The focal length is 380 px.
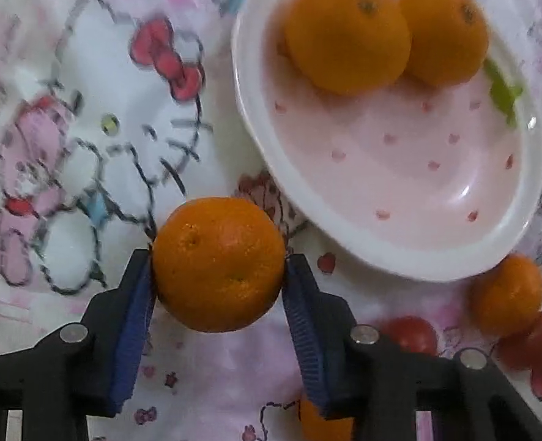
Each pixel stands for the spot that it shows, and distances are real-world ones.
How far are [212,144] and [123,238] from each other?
0.056 metres

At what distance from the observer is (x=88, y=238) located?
0.448 ft

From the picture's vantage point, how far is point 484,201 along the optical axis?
0.633 feet

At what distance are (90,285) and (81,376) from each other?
0.077m

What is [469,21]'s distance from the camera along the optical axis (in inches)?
6.40

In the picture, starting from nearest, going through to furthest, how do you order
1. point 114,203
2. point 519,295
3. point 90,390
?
point 90,390 < point 114,203 < point 519,295

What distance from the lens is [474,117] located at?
0.693ft

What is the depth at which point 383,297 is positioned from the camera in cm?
17.5

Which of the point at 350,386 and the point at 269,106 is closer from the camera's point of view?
the point at 350,386

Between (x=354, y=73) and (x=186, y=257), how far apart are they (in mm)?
112

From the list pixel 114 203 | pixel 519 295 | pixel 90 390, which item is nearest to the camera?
pixel 90 390

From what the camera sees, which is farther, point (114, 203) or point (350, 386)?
point (114, 203)

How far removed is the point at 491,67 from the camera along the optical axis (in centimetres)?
20.8

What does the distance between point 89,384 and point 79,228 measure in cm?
8.6

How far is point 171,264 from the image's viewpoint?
10.7cm

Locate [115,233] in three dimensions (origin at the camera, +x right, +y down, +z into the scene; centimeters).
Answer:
(-6.0, 0.6, 13.9)

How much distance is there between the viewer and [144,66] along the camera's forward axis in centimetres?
15.3

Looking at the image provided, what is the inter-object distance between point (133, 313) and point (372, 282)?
119mm

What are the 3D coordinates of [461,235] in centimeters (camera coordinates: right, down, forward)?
(10.0, 1.1, 18.1)

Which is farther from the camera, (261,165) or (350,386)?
(261,165)

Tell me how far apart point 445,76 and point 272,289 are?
154mm

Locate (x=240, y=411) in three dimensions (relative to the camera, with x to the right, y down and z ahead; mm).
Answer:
(-10, 84, 150)

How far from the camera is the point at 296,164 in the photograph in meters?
0.166
